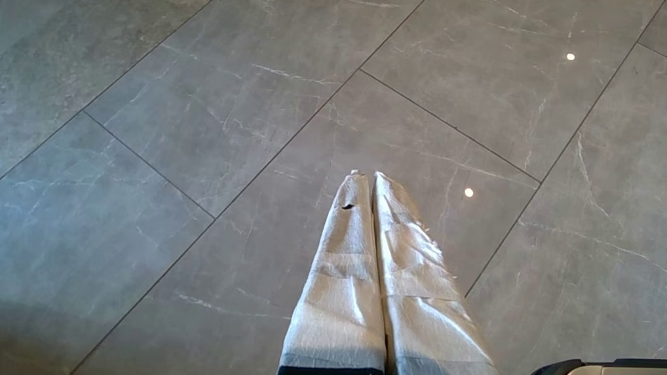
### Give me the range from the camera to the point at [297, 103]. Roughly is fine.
About 84 centimeters

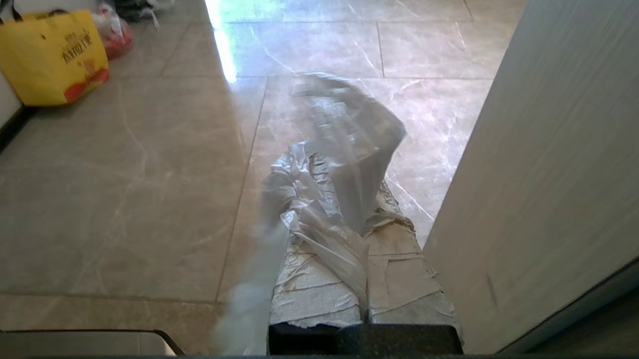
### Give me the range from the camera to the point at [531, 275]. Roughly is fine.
About 23 centimeters

